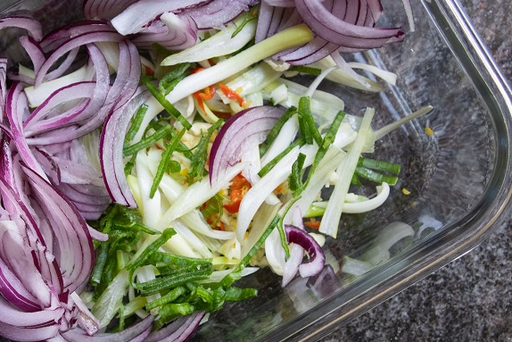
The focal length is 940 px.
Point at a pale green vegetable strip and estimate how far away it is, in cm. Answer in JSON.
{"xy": [242, 61], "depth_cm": 40.0}
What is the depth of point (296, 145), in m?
0.407
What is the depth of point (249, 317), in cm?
40.7
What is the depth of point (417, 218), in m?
0.410
